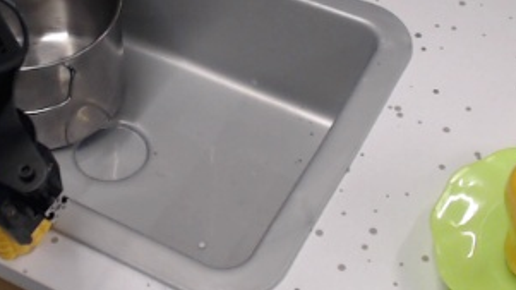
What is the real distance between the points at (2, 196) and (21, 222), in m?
0.017
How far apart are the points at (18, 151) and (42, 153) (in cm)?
1.6
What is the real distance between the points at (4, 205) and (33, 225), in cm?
4.4
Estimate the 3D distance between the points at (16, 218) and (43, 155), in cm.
2.5
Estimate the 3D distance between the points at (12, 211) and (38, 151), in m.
0.022
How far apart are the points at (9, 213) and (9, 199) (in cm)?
0.7
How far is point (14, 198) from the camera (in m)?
0.358
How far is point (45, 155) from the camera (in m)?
0.362
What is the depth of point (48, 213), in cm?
35.9
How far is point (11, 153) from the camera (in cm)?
34.8
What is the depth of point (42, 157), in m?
0.362
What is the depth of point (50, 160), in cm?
36.7
